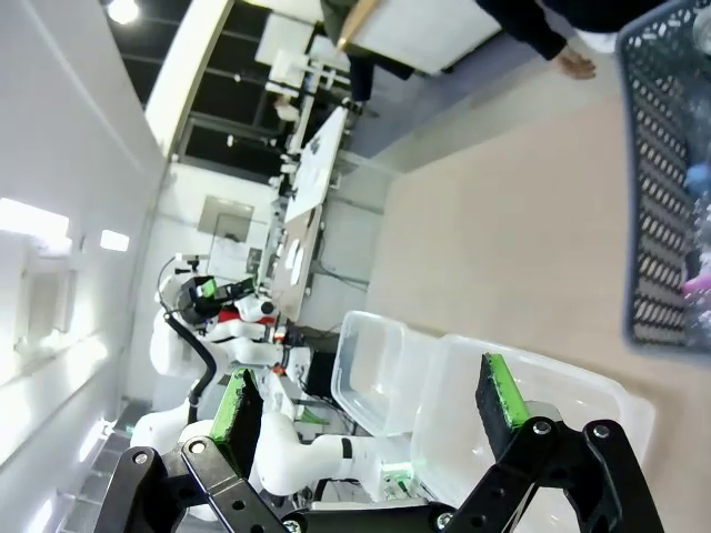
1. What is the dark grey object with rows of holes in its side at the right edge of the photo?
It is a plastic basket.
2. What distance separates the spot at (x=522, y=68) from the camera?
around 1.98 metres
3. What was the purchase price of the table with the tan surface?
The price of the table cannot be determined from the photo.
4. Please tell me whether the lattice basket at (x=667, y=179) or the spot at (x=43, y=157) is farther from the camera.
the spot at (x=43, y=157)
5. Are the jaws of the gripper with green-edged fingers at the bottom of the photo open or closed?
Open
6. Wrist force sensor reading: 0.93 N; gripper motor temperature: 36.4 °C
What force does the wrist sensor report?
0.93 N
